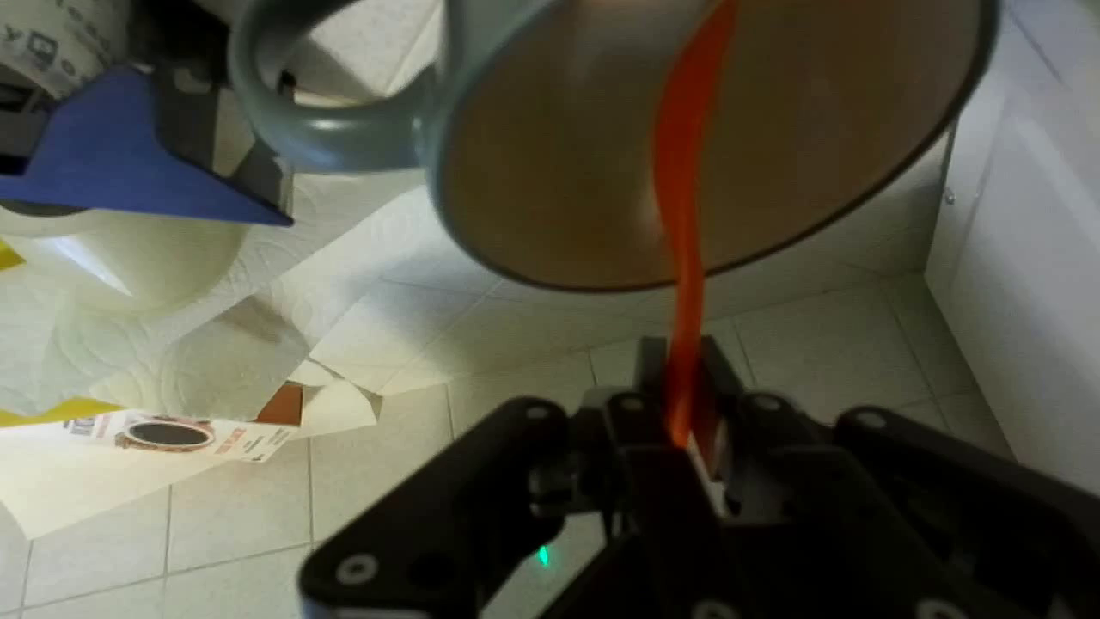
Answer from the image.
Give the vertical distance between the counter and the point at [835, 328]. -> 2.8 cm.
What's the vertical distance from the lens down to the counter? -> 16.8 cm.
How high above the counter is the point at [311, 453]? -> 3.1 cm.
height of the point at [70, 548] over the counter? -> 6.1 cm.
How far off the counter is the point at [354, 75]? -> 0.0 cm.
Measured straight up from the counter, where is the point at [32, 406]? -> 8.1 cm.
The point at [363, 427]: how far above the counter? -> 2.0 cm.
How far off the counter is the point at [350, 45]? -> 0.0 cm.
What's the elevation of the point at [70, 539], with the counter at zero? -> 5.4 cm.
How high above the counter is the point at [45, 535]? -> 4.7 cm.
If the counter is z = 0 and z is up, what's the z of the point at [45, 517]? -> 3.7 cm.
